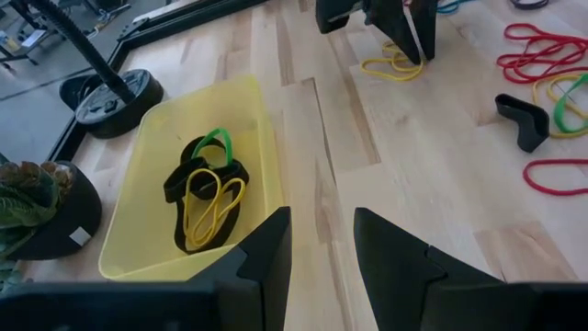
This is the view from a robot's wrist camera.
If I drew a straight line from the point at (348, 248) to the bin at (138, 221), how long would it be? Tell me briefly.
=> approx 172 millimetres
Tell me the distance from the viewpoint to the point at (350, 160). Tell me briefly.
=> Looks like 278 millimetres.
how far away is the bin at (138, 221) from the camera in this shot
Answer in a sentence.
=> It's about 244 millimetres away.
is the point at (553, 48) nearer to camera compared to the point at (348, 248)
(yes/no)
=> no
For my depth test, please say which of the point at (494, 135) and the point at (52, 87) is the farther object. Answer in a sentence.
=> It's the point at (52, 87).
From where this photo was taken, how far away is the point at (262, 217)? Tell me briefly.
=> Maybe 267 millimetres.
